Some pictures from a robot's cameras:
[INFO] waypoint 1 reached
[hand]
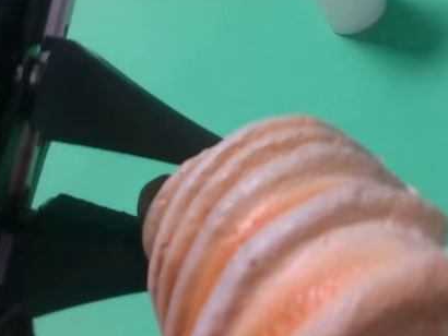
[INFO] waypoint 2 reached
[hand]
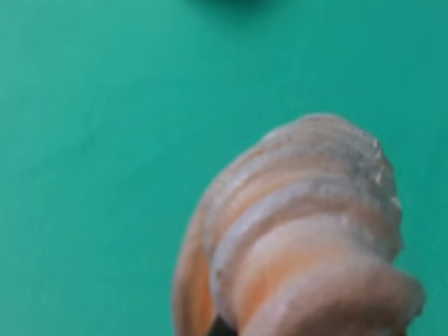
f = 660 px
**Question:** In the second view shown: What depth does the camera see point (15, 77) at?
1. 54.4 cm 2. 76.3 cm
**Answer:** 1

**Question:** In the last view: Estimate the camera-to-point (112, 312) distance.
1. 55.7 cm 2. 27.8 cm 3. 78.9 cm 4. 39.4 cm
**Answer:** 4

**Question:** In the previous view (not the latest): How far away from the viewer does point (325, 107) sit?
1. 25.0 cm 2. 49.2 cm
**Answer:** 2

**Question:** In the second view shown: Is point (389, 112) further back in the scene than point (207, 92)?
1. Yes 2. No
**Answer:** 2

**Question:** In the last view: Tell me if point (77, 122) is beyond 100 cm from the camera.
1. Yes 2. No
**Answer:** 2

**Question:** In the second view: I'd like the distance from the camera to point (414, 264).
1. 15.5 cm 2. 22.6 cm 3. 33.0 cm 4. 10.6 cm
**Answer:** 3

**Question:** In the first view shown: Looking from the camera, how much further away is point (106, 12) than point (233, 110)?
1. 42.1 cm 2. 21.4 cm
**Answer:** 2

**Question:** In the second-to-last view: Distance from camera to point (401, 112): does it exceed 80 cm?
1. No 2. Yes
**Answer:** 1

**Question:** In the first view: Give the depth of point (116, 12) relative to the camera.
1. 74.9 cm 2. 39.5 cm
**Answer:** 1

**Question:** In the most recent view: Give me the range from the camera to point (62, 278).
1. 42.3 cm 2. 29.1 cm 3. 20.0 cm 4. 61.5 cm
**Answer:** 1

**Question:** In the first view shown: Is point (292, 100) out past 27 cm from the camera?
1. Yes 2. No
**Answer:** 1

